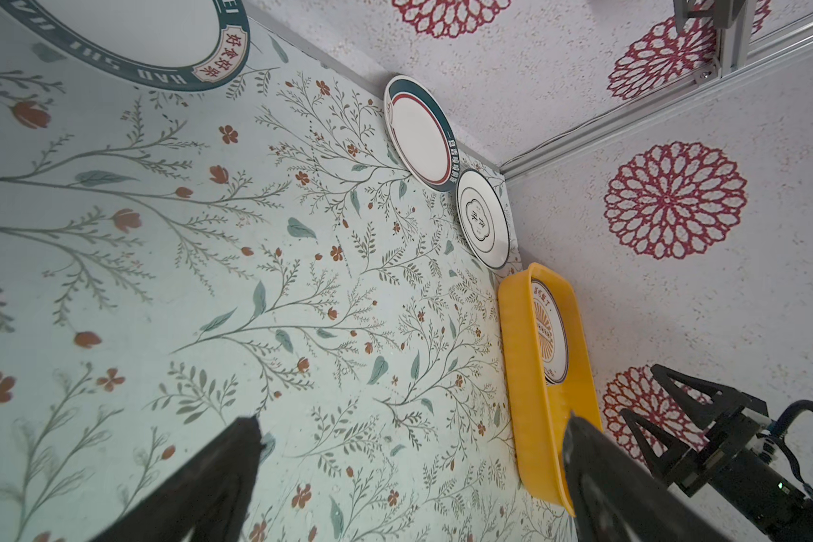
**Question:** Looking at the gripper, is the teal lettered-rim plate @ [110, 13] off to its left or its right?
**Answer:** Left.

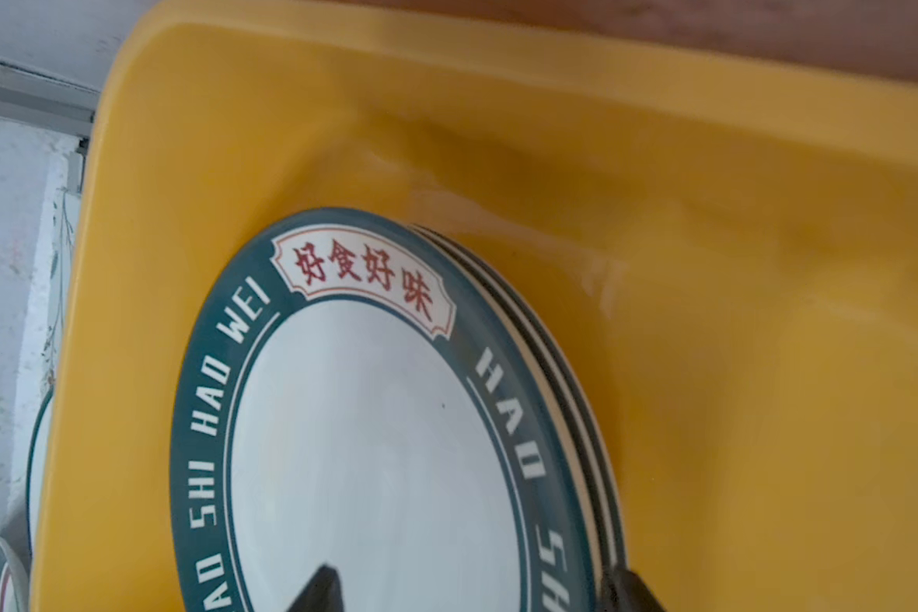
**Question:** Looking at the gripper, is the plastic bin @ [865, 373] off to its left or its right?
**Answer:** Right.

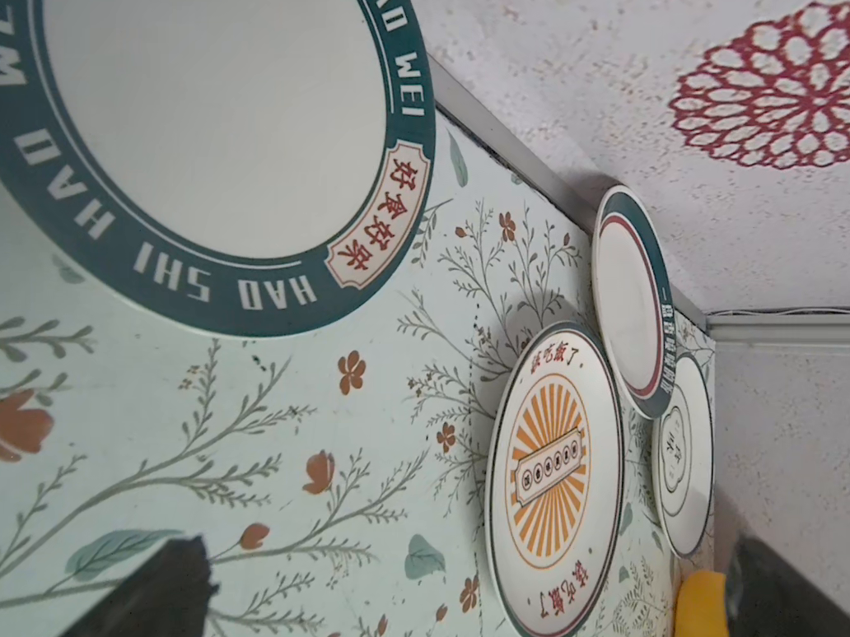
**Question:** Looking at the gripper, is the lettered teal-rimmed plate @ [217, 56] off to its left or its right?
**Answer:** Left.

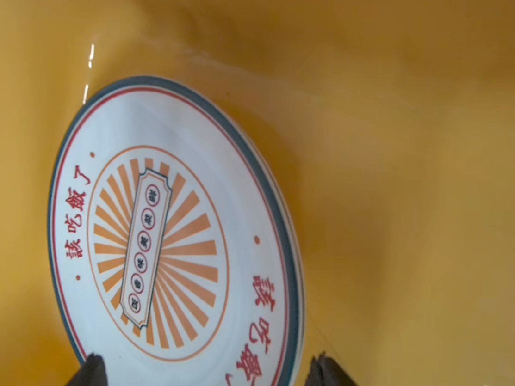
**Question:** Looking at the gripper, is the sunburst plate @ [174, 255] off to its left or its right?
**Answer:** Left.

